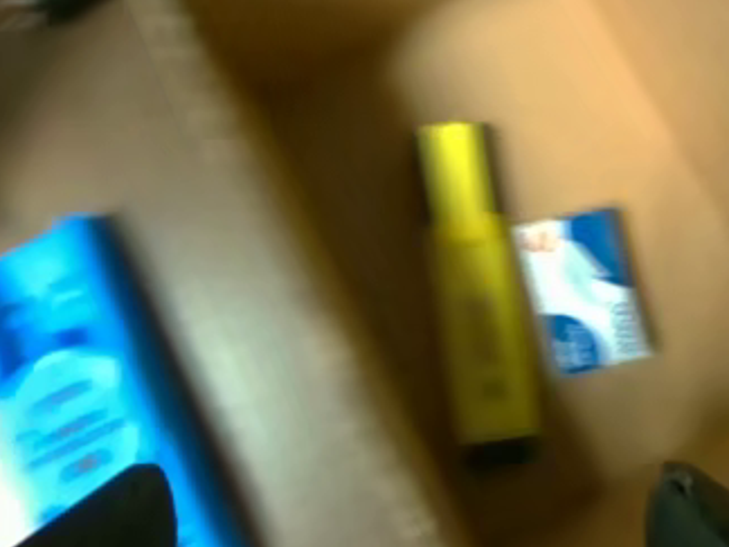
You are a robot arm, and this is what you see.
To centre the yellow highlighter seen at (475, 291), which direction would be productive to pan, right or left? right
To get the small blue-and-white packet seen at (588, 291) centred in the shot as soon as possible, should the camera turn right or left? right
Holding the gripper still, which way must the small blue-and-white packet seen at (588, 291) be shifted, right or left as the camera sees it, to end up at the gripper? left
